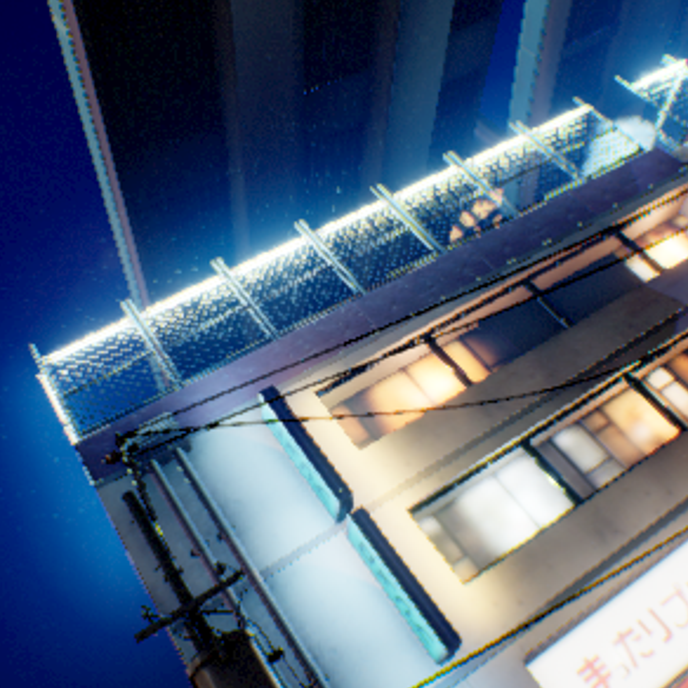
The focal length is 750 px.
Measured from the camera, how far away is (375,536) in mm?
12043

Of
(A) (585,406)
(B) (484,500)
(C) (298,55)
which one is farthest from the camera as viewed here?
(C) (298,55)

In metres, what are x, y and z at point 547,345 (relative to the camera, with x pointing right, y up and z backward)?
(4.13, -0.04, -15.63)

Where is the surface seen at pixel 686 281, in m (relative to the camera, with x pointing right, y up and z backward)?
(7.44, 1.35, -16.85)

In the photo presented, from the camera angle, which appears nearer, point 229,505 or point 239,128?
point 229,505

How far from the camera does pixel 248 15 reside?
23397mm

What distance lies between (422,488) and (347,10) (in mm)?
20512

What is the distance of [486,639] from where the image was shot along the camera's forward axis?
1208cm

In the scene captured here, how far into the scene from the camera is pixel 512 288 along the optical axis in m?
16.8

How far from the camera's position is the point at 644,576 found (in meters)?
13.1

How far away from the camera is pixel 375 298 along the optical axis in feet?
53.1

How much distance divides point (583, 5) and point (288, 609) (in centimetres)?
3143

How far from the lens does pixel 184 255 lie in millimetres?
31727

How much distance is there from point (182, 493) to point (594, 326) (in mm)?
9051

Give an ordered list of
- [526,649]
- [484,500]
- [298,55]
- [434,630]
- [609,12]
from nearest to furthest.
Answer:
[434,630]
[526,649]
[484,500]
[298,55]
[609,12]

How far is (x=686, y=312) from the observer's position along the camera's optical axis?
16.3m

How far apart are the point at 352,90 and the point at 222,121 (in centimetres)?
580

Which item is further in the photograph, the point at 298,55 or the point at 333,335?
the point at 298,55

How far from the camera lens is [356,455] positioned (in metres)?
13.9

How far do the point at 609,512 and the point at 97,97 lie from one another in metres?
19.6

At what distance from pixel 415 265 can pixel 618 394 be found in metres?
5.12

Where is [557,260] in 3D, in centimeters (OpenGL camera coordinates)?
(477, 188, -1731)

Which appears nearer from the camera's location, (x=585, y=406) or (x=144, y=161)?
(x=585, y=406)
